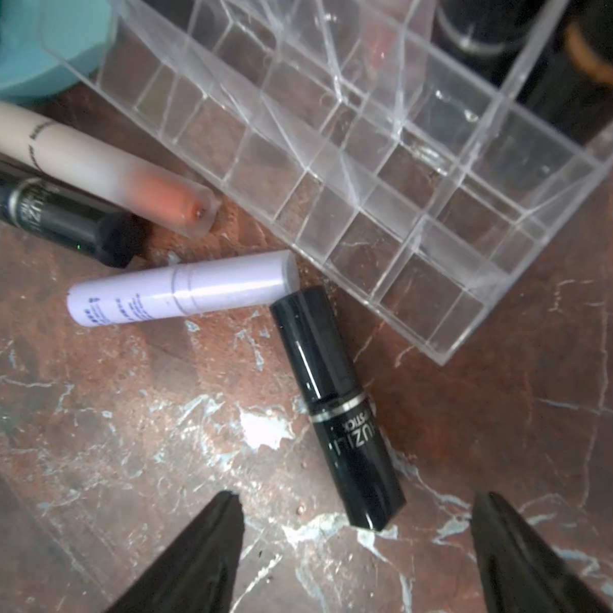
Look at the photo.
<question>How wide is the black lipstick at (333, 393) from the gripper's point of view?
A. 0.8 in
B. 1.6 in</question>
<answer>A</answer>
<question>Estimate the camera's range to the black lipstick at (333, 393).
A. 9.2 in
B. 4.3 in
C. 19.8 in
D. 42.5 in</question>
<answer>B</answer>
